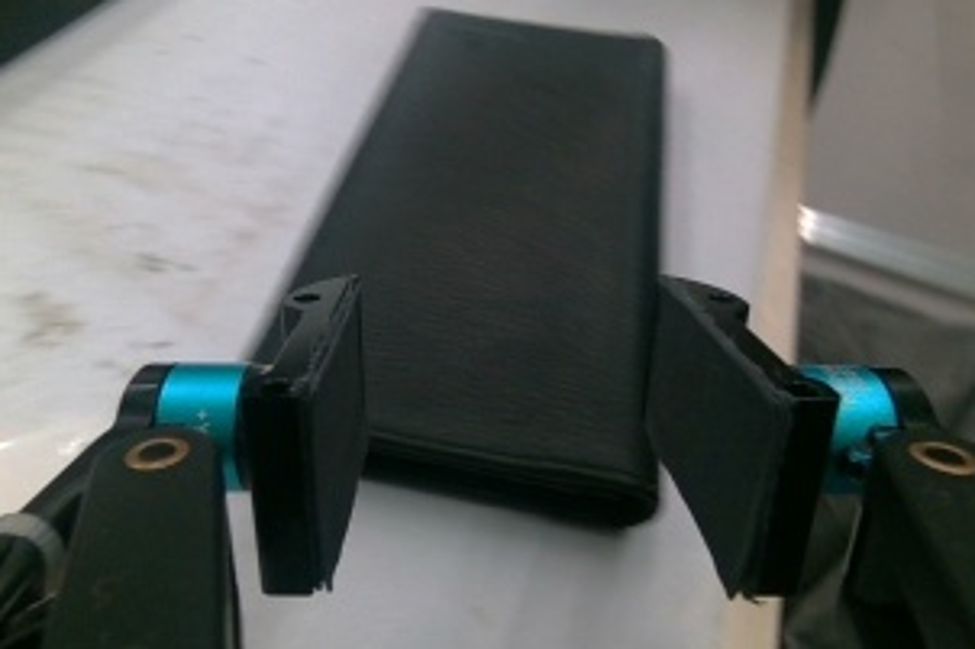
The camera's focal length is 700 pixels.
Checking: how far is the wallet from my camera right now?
19.9 cm
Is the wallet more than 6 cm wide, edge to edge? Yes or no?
Yes
